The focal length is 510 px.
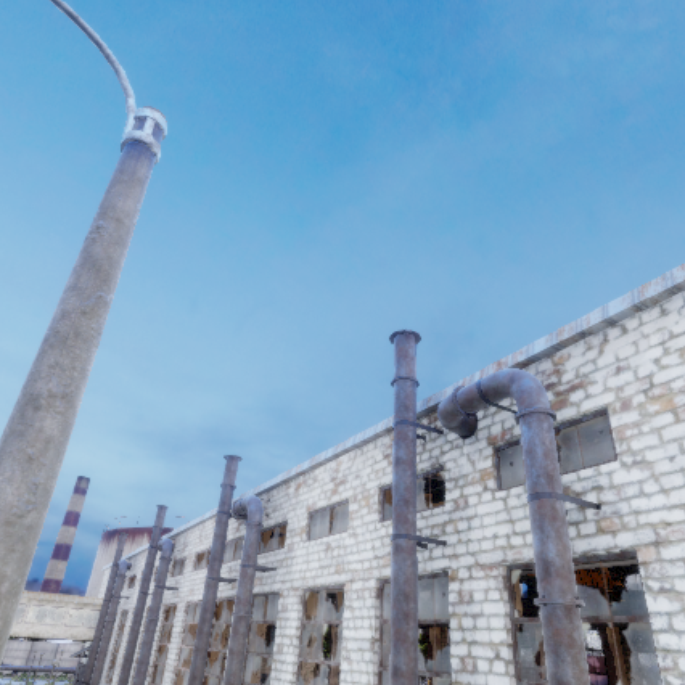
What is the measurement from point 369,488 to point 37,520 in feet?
44.0

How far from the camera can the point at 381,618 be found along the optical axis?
1314 centimetres

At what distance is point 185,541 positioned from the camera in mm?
30693

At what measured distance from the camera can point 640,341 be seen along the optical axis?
30.6ft

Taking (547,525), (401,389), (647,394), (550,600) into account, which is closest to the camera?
(550,600)

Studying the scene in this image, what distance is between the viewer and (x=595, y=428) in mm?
14740

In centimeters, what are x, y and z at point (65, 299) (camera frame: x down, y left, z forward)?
(-25, 174, 326)

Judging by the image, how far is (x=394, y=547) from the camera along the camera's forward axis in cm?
1140

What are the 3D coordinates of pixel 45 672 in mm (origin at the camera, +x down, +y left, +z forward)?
(40377, 36001, 60516)

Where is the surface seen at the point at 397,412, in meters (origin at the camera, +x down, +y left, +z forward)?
(1.85, -1.43, 13.09)

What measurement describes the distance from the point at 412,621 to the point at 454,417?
4432 mm

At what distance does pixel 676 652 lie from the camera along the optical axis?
7137 millimetres

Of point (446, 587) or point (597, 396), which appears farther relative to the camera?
point (446, 587)

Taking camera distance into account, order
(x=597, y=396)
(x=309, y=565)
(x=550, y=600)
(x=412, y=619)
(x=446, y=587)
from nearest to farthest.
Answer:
1. (x=550, y=600)
2. (x=597, y=396)
3. (x=412, y=619)
4. (x=309, y=565)
5. (x=446, y=587)

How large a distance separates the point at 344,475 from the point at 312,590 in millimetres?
3942

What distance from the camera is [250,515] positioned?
1962 centimetres

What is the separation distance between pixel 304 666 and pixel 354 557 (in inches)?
198

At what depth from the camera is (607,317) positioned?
384 inches

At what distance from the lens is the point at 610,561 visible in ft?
30.1

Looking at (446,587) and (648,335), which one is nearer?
(648,335)

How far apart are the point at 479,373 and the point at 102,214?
33.6ft

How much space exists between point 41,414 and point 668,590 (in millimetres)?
8733

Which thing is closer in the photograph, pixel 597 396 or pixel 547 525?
pixel 547 525
